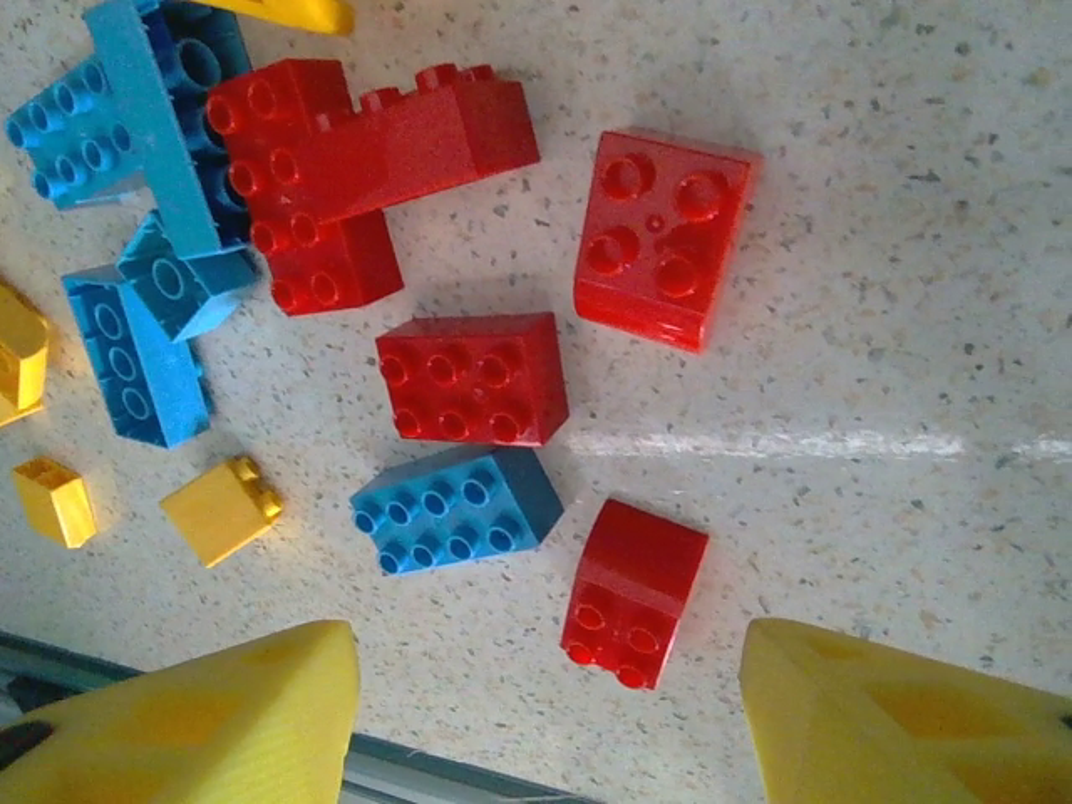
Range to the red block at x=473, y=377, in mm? 173 millimetres
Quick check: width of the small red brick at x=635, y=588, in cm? 3.1 centimetres
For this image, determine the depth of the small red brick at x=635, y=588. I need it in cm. 18.1 centimetres
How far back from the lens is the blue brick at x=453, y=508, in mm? 199 millimetres
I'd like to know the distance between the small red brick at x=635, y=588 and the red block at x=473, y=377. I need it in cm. 7.3 centimetres
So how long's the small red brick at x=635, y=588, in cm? 4.9 centimetres
